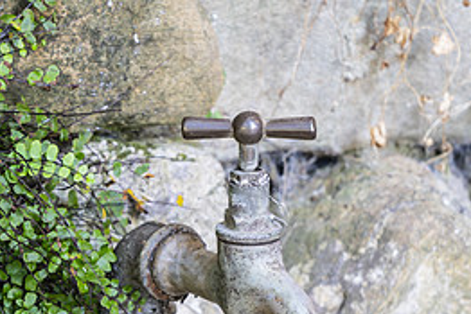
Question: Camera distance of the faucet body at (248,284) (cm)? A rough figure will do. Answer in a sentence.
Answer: From the viewpoint of this photo, the faucet body at (248,284) is 74 cm away.

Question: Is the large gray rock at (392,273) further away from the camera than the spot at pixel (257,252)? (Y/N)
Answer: Y

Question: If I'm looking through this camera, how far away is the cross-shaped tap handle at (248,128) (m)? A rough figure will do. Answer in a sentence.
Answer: The cross-shaped tap handle at (248,128) appears at a camera distance of 0.71 m.

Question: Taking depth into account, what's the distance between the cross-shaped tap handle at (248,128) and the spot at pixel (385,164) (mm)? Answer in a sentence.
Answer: A straight line from the cross-shaped tap handle at (248,128) to the spot at pixel (385,164) would be 355 mm long.

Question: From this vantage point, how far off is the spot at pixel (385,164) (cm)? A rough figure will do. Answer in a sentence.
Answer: The spot at pixel (385,164) is at a depth of 104 cm.

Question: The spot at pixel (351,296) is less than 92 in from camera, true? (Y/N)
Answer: Y

